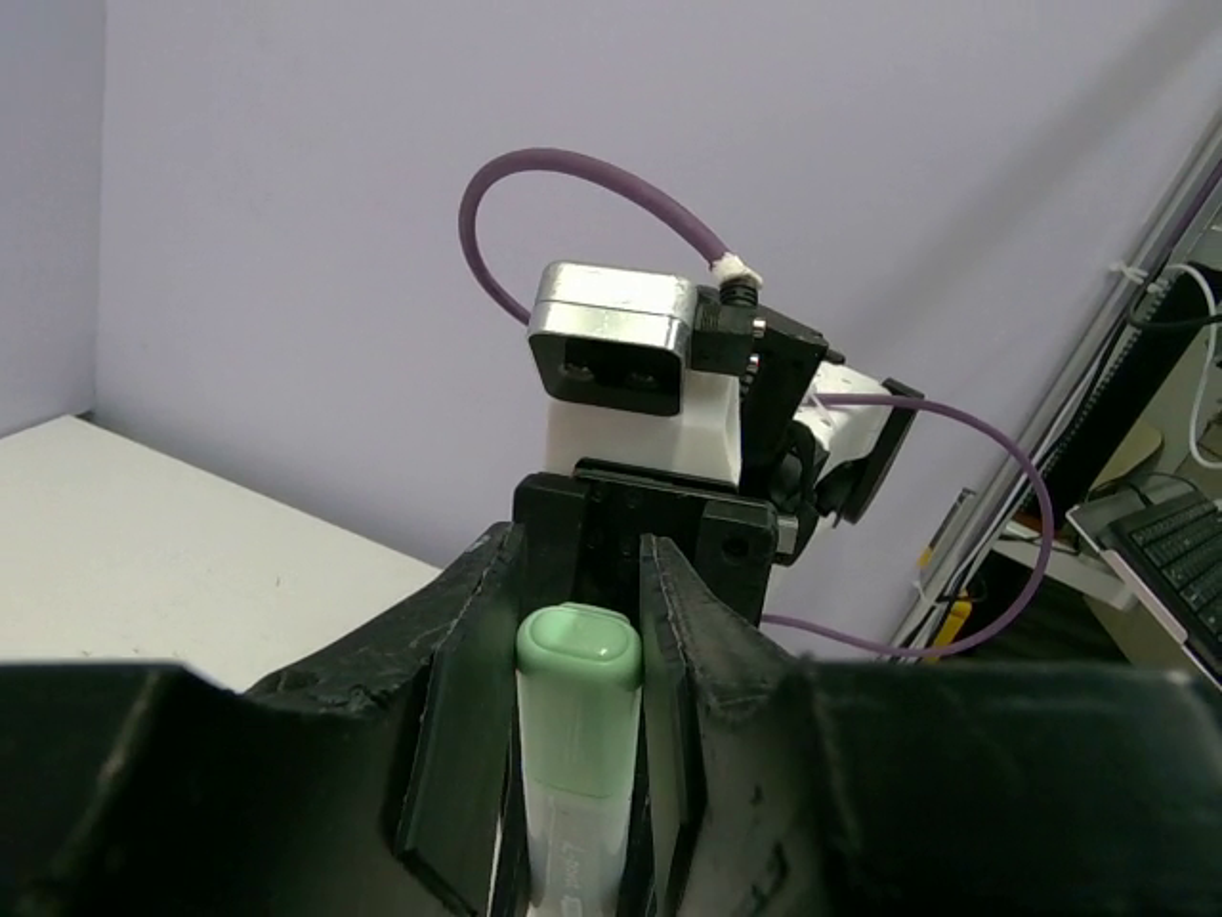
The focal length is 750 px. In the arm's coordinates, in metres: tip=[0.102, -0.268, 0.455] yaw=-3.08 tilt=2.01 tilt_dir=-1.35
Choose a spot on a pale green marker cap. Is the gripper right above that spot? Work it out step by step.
Pale green marker cap: at (579, 650)
Where the gripper would land: below the picture
Gap right in the picture ≈ 0.002 m
Gap up in the picture ≈ -0.028 m, ignoring height (the point only appears above the landing spot because of the viewpoint)
Picture right, in the arm's axes = (cos(yaw), sin(yaw)) = (cos(-3.08), sin(-3.08)) = (-0.998, -0.062)
Picture up, in the arm's axes = (-sin(yaw), cos(yaw)) = (0.062, -0.998)
Move = gap right · picture right + gap up · picture up = 0.002 · (-0.998, -0.062) + (-0.028) · (0.062, -0.998) = (-0.004, 0.028) m
Target = tip + move = (0.102, -0.268) + (-0.004, 0.028) = (0.098, -0.240) m
Distance to move = √((-0.004)² + 0.028²) = 0.028 m
Lined up (within 0.02 m)? 0.028 ≥ 0.02, so no
